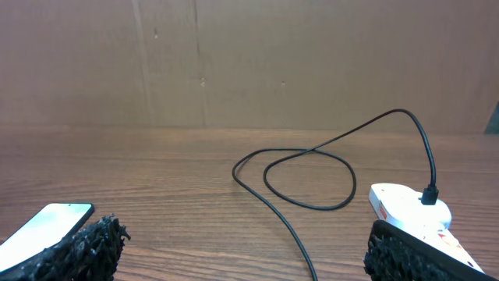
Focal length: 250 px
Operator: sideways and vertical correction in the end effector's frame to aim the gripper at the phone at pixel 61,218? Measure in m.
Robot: Shift 0.262 m to the left and 0.175 m down.
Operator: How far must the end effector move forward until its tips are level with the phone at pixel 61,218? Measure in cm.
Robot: Roughly 20.0 cm.
